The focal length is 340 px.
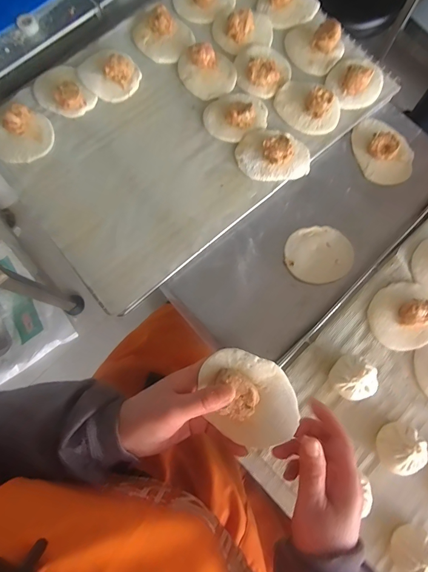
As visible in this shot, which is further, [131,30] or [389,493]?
[131,30]

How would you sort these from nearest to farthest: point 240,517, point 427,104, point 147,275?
point 240,517 → point 147,275 → point 427,104

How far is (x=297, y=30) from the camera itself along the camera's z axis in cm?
56.8

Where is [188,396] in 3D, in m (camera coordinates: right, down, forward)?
(-0.023, 0.101, 0.308)

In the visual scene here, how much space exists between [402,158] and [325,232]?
0.183m

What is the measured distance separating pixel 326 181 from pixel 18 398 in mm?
513

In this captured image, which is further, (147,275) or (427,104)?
(427,104)

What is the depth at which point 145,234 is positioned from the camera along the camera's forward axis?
51.6 centimetres

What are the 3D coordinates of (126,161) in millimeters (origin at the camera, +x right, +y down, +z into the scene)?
(-137, -194, 528)

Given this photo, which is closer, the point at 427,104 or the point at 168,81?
the point at 168,81

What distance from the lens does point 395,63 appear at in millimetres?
1722

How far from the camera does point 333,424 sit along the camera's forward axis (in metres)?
0.328

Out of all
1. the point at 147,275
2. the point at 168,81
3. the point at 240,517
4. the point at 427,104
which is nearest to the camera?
the point at 240,517

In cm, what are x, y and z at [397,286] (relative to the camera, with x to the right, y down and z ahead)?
(25.4, 0.1, 46.9)

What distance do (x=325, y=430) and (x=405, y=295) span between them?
0.794 feet

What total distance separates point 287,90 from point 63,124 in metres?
0.362

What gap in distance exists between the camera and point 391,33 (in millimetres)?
1324

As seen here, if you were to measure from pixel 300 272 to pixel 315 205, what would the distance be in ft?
0.379

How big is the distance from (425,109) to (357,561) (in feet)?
4.229

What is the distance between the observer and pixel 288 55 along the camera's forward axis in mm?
563

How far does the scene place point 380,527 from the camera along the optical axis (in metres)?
0.411

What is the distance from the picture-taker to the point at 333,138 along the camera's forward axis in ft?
1.773

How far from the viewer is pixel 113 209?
51.5 centimetres
